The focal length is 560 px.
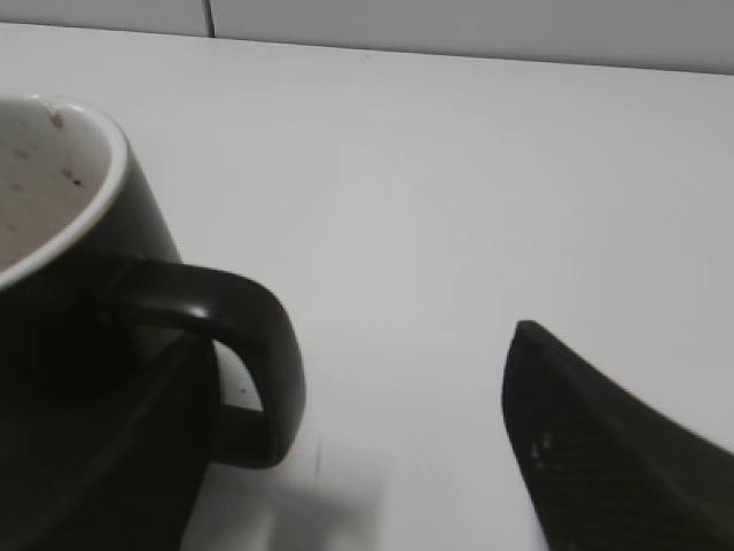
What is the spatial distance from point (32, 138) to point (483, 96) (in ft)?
0.786

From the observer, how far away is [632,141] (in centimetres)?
28.2

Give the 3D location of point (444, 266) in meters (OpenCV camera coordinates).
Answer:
(0.029, 0.005, 0.215)

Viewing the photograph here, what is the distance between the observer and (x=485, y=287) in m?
0.207

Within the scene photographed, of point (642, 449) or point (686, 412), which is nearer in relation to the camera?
point (642, 449)

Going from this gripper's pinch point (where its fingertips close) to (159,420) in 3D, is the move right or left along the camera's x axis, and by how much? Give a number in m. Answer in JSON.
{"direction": "left", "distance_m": 0.032}

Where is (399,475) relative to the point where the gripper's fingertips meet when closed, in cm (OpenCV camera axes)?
(0.9, 3.5, 3.3)

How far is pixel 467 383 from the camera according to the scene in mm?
176

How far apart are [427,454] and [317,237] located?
0.330ft

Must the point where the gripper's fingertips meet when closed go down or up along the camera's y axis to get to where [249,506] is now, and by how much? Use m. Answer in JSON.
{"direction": "down", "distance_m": 0.040}

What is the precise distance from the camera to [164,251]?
4.84 inches

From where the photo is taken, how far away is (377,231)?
23.0 centimetres

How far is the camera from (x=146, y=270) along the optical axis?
10.6 cm

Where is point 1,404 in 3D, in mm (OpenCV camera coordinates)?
(-60, 25, 93)

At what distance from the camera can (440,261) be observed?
0.712 feet

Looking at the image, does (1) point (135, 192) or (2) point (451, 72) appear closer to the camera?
(1) point (135, 192)

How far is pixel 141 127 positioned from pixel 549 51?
246mm

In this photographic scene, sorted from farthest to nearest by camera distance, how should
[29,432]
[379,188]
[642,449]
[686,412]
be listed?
[379,188] → [686,412] → [29,432] → [642,449]

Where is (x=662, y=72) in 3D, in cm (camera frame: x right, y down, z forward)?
(17.4, -10.8, 33.8)

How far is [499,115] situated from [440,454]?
200mm

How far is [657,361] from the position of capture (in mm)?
183

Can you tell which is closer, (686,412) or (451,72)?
(686,412)

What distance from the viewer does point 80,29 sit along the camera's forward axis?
1.262 feet

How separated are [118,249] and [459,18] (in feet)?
0.993

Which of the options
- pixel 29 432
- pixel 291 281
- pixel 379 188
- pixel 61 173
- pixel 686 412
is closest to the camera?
pixel 29 432

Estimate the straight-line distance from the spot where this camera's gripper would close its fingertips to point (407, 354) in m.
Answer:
0.065

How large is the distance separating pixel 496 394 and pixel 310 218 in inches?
4.20
